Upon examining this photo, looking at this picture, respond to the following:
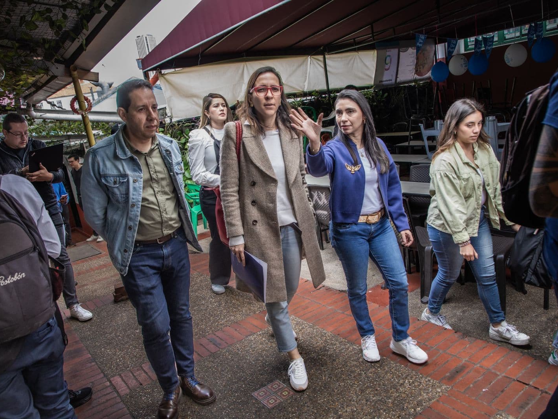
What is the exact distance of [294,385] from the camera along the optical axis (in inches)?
104

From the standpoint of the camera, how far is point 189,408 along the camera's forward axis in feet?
8.55

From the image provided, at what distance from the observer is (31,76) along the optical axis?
479 cm

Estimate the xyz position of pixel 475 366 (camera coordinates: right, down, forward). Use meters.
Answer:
(1.29, 1.03, 2.72)

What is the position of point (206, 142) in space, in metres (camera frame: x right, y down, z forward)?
(-0.73, -0.67, 4.04)

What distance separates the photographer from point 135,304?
242cm

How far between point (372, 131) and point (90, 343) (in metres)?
3.10

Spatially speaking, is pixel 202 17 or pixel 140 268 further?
pixel 202 17

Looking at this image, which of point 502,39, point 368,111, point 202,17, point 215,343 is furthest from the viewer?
point 502,39

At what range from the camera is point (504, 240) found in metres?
3.72

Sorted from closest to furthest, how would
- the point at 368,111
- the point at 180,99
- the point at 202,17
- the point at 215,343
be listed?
the point at 368,111
the point at 215,343
the point at 202,17
the point at 180,99

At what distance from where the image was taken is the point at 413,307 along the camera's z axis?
3.89 m

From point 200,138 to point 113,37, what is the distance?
140 cm

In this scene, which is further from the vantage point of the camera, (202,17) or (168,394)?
(202,17)

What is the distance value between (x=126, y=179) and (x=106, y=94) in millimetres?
13073

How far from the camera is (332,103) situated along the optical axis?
427 inches

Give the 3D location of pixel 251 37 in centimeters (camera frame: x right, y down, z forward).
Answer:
(-51, -315, 746)

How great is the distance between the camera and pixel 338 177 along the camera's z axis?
9.01 feet

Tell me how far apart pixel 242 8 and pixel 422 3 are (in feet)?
14.2

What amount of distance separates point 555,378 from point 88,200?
3.01 m

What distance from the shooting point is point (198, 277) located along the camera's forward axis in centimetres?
514

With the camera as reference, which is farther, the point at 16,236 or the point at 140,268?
the point at 140,268

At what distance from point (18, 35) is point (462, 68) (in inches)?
352
